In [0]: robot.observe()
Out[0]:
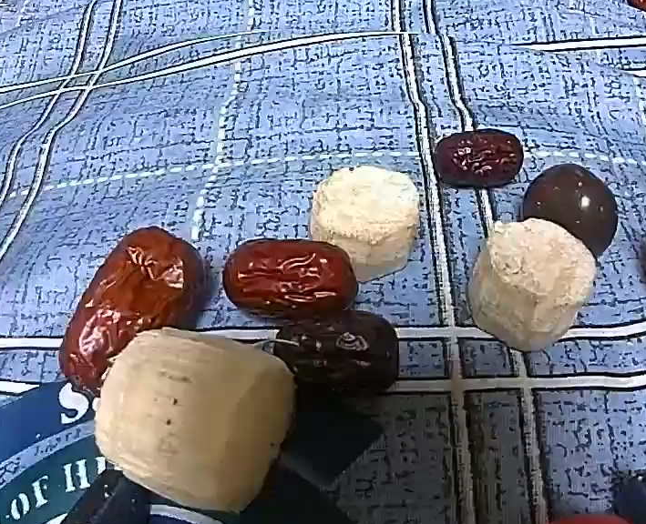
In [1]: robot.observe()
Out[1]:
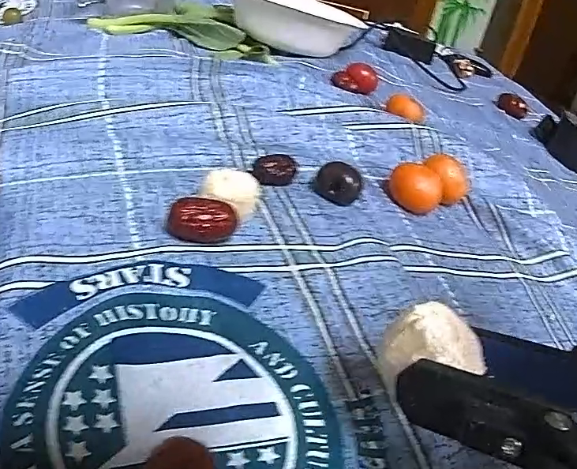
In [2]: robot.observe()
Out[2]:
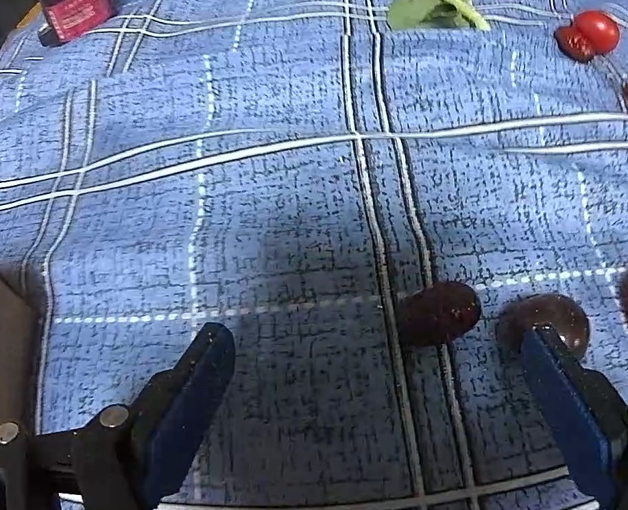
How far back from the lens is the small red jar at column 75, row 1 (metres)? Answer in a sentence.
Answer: The depth of the small red jar at column 75, row 1 is 0.242 meters.
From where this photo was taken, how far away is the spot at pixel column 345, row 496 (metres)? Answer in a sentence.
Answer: Looking through the camera, the spot at pixel column 345, row 496 is about 0.113 meters away.
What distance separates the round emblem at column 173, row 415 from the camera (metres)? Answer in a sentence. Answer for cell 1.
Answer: The round emblem at column 173, row 415 has a depth from the camera of 0.151 meters.
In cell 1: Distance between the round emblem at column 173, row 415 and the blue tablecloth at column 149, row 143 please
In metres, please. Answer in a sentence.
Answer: distance from the round emblem at column 173, row 415 to the blue tablecloth at column 149, row 143 is roughly 0.176 meters
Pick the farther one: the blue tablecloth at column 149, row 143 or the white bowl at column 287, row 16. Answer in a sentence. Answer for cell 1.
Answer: Of the blue tablecloth at column 149, row 143 and the white bowl at column 287, row 16, the one sitting further away is the white bowl.
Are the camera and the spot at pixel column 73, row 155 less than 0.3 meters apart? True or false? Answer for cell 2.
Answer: true
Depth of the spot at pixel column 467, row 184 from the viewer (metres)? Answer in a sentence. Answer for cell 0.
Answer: Relative to the camera, the spot at pixel column 467, row 184 sits at a depth of 0.162 meters.
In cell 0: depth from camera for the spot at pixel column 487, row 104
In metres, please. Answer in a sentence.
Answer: From where the picture was taken, the spot at pixel column 487, row 104 is about 0.195 meters away.
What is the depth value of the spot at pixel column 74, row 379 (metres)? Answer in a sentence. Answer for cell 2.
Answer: Seen from the camera, the spot at pixel column 74, row 379 lies at a depth of 0.138 meters.
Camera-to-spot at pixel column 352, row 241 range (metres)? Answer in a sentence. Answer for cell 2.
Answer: Measured from the camera, the spot at pixel column 352, row 241 is 0.154 meters away.
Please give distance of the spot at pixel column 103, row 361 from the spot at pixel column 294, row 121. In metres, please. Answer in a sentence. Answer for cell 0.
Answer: A straight line from the spot at pixel column 103, row 361 to the spot at pixel column 294, row 121 would be 0.109 meters long.
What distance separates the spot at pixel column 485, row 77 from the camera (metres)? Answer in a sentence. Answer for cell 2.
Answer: The distance from the camera to the spot at pixel column 485, row 77 comes out to 0.179 meters.
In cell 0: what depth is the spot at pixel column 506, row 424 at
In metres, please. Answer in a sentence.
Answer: Seen from the camera, the spot at pixel column 506, row 424 lies at a depth of 0.115 meters.
